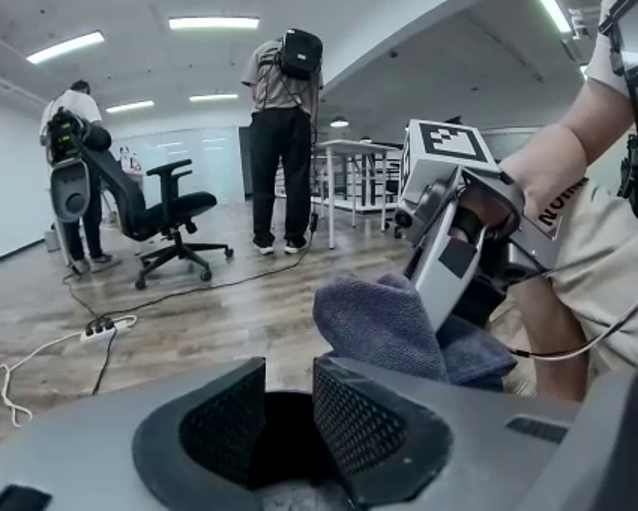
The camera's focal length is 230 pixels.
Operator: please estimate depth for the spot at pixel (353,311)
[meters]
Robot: 0.141 meters
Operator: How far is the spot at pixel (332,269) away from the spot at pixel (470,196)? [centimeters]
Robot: 117.1 centimeters
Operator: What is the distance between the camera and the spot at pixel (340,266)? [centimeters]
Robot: 135.3 centimeters
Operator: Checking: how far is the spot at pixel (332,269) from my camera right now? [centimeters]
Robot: 131.7 centimeters
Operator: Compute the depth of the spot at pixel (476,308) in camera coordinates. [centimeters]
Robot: 17.9 centimeters
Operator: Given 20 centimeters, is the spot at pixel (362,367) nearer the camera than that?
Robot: Yes
